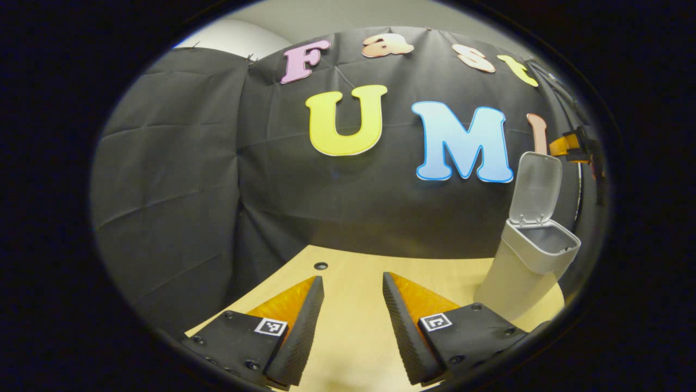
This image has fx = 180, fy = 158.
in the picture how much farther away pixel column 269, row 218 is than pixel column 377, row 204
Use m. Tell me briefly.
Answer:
0.200 m farther.
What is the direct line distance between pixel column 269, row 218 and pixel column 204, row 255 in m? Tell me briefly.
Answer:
Approximately 0.445 m.
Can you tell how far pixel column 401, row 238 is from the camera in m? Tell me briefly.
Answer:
Roughly 0.673 m.
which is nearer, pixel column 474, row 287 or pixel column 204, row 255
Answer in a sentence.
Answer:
Pixel column 474, row 287 is closest.
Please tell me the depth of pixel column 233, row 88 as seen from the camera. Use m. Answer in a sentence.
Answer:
It's roughly 0.646 m from the lens.
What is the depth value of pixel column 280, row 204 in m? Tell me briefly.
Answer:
Close to 0.821 m.
